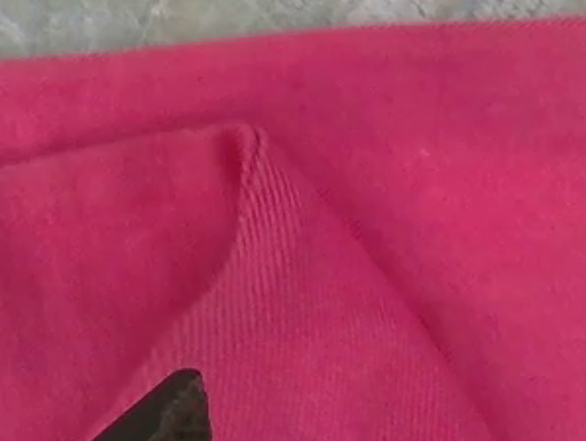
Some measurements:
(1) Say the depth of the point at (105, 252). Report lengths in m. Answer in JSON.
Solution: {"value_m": 0.170}
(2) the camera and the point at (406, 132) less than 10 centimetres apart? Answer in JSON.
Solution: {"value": false}
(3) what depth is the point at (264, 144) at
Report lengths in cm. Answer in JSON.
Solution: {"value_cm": 15.7}
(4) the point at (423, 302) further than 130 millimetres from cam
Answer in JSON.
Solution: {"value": true}
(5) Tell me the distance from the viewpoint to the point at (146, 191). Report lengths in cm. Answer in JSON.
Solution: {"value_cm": 17.1}
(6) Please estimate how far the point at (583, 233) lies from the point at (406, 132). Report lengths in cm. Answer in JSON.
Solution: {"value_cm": 4.7}
